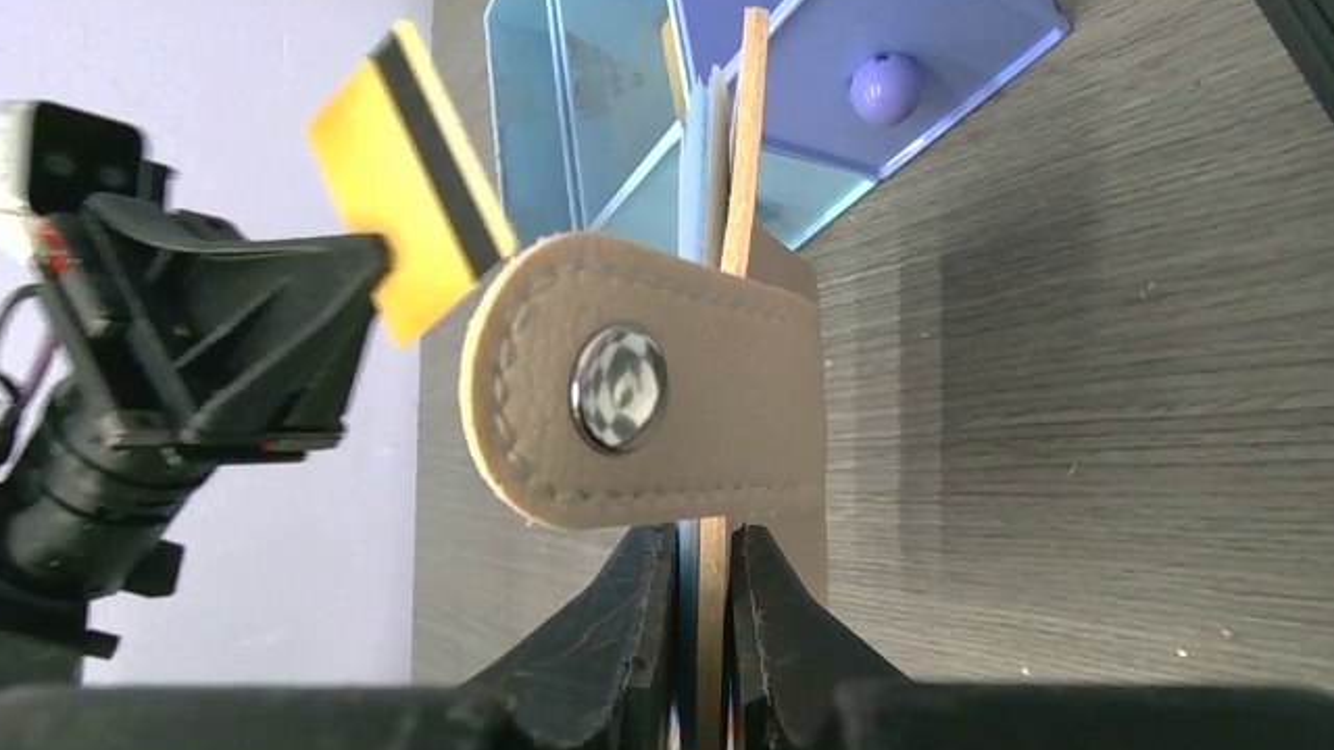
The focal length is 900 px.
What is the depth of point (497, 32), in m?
0.411
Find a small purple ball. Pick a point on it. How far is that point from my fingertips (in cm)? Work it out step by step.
Where the fingertips would meet: pixel (703, 544), depth: about 14.9 cm
Small purple ball: pixel (886, 86), depth: about 23.7 cm
Forward = object depth - fingertip depth = 23.7 - 14.9 = 8.8 cm
Right of the fingertips: about 4.6 cm
Down from the fingertips: about -11.1 cm
Distance = sqrt(forward^2 + right^2 + down^2) = sqrt(8.8^2 + 4.6^2 + (-11.1)^2) = 14.9 cm
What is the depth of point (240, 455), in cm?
30.2
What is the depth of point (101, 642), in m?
0.341
